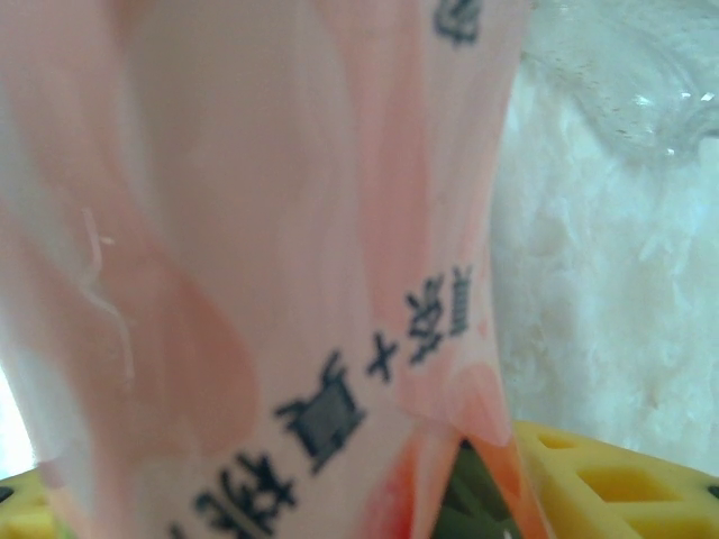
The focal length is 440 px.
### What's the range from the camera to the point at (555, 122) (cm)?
22

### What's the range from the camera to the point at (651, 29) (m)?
0.24

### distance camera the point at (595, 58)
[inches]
9

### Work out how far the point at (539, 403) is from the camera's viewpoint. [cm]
23

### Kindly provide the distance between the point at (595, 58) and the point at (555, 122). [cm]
4

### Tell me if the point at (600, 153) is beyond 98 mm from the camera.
Yep

